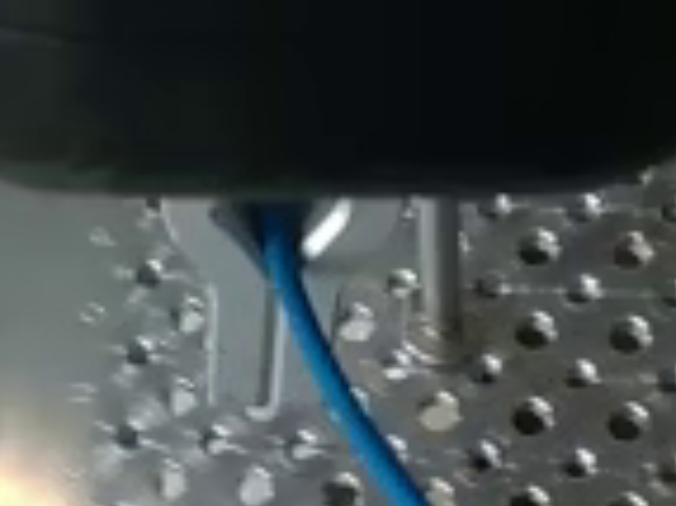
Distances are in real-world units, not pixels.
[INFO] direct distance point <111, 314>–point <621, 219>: 12.0 centimetres.
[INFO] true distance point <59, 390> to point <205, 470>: 4.1 centimetres.
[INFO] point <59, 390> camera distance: 33.5 centimetres.
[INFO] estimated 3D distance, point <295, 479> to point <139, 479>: 3.6 centimetres.
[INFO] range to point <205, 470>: 32.5 centimetres.
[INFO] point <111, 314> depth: 34.0 centimetres.
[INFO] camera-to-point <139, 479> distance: 32.6 centimetres.
